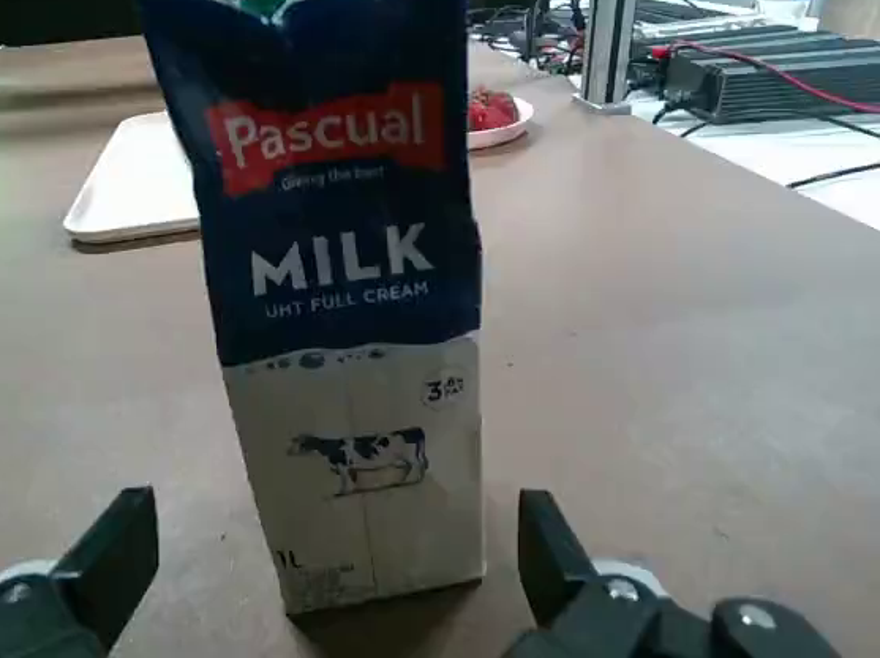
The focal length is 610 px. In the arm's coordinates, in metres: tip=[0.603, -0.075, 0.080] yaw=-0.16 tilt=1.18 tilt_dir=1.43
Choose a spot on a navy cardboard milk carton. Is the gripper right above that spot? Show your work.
Navy cardboard milk carton: pixel (319, 112)
Where the gripper would land: below the picture
Offset right in the picture ≈ 0.001 m
Offset up in the picture ≈ 0.023 m
Picture right, in the arm's axes = (cos(yaw), sin(yaw)) = (cos(-0.16), sin(-0.16)) = (0.987, -0.159)
Picture up, in the arm's axes = (-sin(yaw), cos(yaw)) = (0.159, 0.987)
Move = offset right · picture right + offset up · picture up = 0.001 · (0.987, -0.159) + 0.023 · (0.159, 0.987) = (0.005, 0.023) m
New position = tip + move = (0.603, -0.075) + (0.005, 0.023) = (0.608, -0.052) m
Length of the move = √(0.005² + 0.023²) = 0.024 m
Lined up (within 0.02 m)? 0.024 ≥ 0.02, so no
